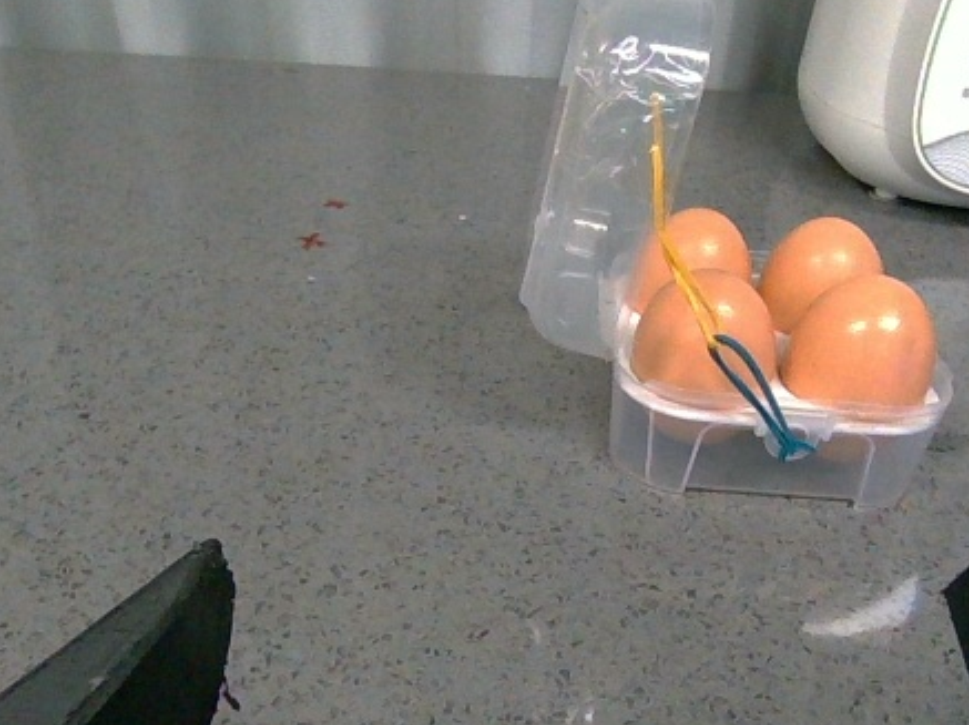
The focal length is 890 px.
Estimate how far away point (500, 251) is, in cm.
41.6
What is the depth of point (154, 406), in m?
0.295
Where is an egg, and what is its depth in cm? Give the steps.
Pixel: (865, 340)
Edges: (789, 337), (937, 342)
Size in the image = √((937 - 789)² + (342 - 337)²) = 148 px
Physical size ≈ 4.2 cm
Depth = focal length · physical size / size in the image = 890 · 4.2 / 148 = 25.3 cm
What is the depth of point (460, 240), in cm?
42.4
